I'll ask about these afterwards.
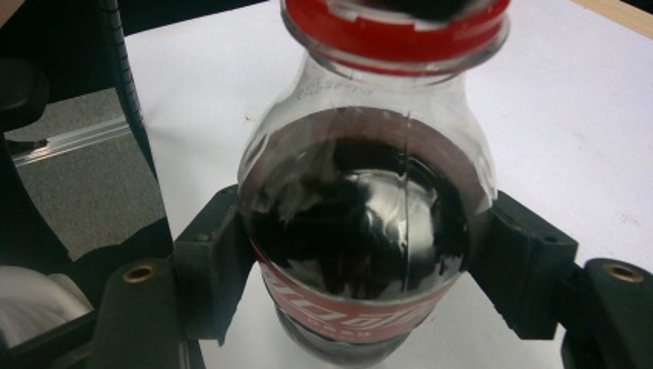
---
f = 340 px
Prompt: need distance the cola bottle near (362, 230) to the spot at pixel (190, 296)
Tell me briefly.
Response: Roughly 4.0 centimetres in a straight line.

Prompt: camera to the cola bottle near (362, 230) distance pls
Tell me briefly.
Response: It's roughly 7.3 centimetres from the lens.

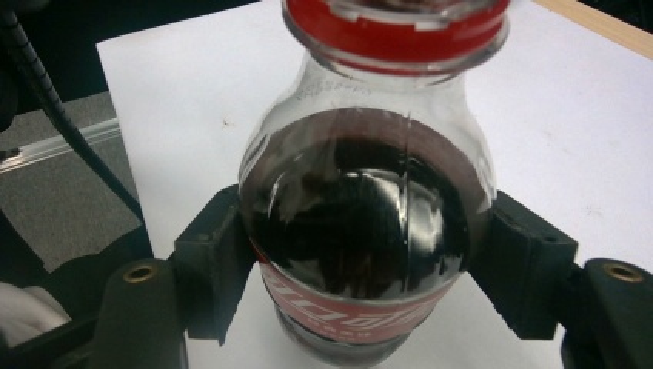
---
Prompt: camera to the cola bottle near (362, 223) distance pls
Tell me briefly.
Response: Its depth is about 7.2 centimetres.

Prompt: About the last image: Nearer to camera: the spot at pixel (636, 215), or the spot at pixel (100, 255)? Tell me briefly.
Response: I'd say the spot at pixel (636, 215).

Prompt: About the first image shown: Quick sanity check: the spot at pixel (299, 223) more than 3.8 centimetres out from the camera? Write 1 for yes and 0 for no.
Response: 1

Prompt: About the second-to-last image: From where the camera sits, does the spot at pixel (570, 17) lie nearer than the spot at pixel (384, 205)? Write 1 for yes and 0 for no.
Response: 0

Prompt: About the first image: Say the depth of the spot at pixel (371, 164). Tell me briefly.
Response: I'd estimate 7.5 centimetres.

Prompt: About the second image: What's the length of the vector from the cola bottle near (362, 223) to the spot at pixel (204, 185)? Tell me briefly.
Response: Estimated: 20.7 centimetres.

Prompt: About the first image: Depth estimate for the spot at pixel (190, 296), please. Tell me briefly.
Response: 7.2 centimetres, roughly.

